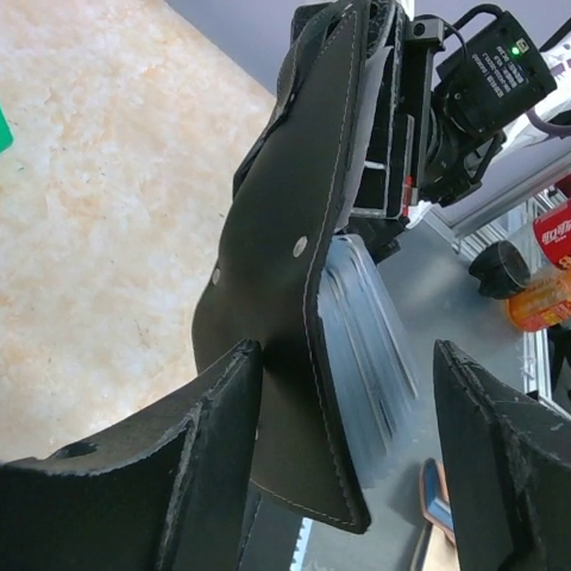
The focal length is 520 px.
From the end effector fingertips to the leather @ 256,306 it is 3.1cm.
